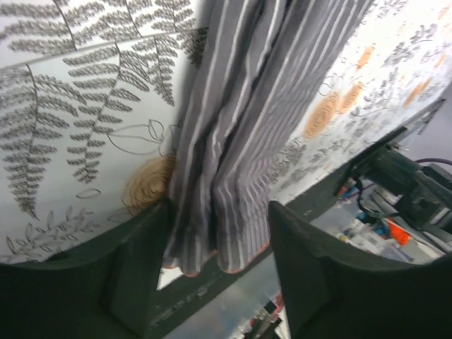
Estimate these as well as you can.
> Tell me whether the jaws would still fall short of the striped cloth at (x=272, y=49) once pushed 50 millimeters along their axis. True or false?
false
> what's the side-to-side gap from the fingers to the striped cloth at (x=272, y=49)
22 millimeters to the right
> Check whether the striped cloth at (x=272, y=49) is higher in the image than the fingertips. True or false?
true
